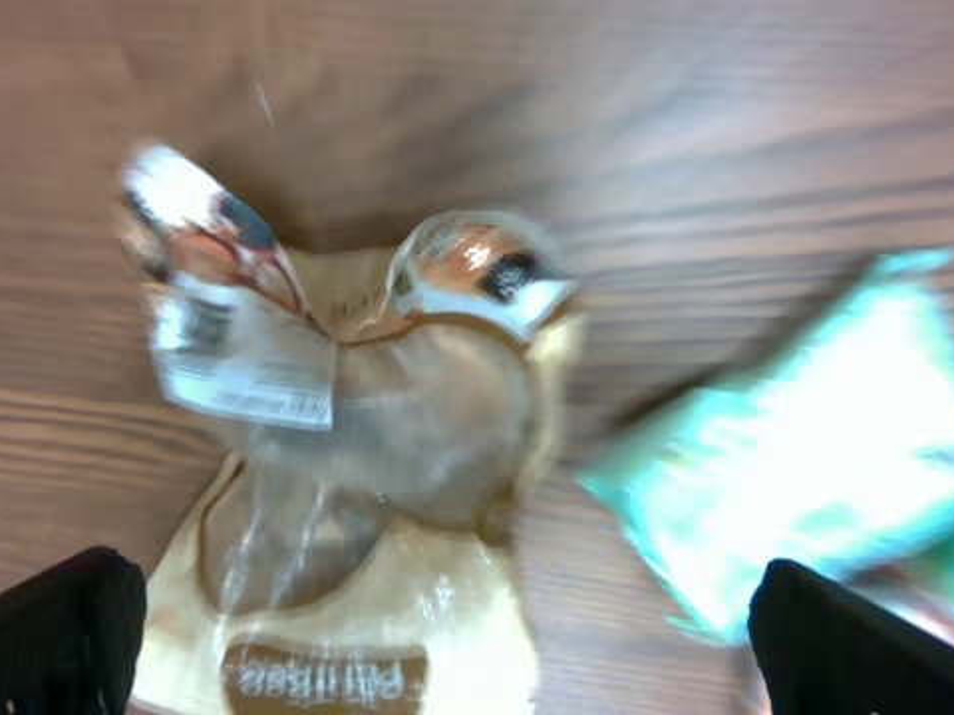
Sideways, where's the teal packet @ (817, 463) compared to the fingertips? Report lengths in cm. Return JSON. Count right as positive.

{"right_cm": 11.6}

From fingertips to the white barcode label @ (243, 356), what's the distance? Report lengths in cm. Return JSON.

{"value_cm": 10.2}

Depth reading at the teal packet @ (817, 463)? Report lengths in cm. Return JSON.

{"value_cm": 19.8}

